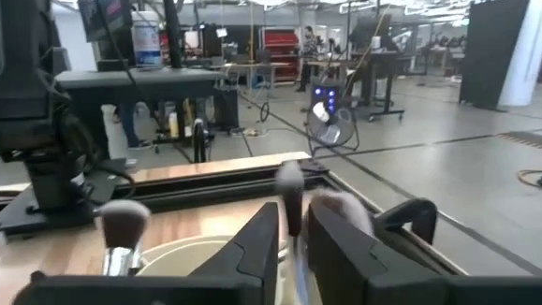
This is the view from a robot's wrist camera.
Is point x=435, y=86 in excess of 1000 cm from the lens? no
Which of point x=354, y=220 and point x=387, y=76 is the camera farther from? point x=387, y=76
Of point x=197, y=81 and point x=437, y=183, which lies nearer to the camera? point x=197, y=81
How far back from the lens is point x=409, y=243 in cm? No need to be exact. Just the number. 31
